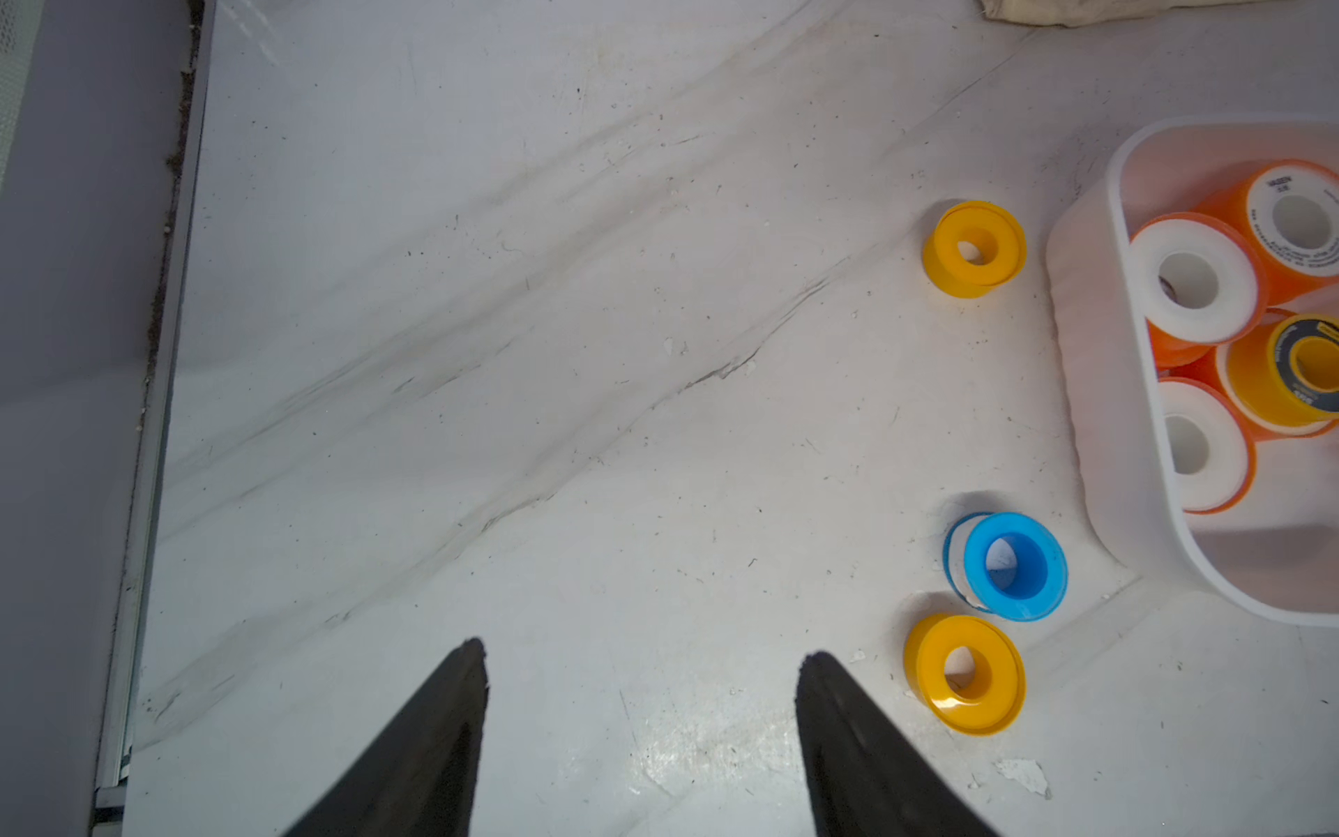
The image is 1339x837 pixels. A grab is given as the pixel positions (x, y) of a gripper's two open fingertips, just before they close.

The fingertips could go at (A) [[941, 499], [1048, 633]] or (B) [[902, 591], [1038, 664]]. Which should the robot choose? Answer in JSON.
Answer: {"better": "A", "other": "slips"}

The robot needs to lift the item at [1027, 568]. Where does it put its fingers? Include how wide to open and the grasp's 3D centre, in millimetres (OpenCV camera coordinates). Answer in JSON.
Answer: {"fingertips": [[994, 494], [995, 635]], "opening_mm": 74, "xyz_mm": [195, 82, 272]}

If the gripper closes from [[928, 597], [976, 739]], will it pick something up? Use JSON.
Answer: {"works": true}

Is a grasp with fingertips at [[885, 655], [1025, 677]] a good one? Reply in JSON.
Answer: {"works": true}

